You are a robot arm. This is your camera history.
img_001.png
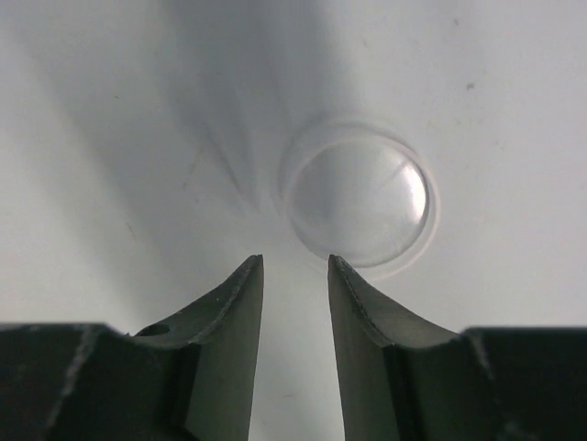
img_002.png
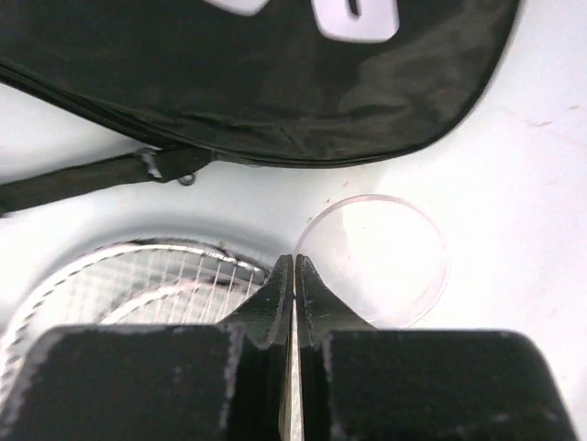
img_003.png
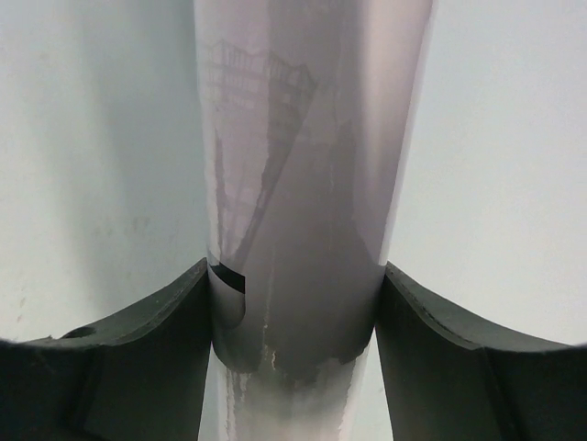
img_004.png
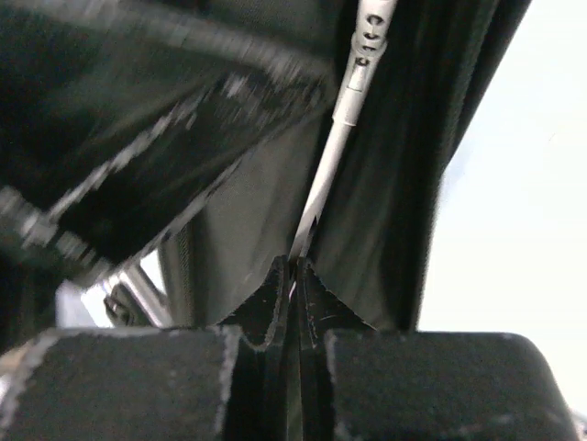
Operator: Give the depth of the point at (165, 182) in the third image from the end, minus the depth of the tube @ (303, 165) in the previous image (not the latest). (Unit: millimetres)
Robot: 132 mm
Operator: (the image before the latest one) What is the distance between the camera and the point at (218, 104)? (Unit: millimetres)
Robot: 86 mm
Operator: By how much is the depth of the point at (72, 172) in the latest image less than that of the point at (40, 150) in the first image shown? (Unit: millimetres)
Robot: 88 mm
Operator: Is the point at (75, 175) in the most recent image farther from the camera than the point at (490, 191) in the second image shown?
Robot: No
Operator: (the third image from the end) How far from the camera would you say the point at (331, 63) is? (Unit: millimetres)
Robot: 197 mm
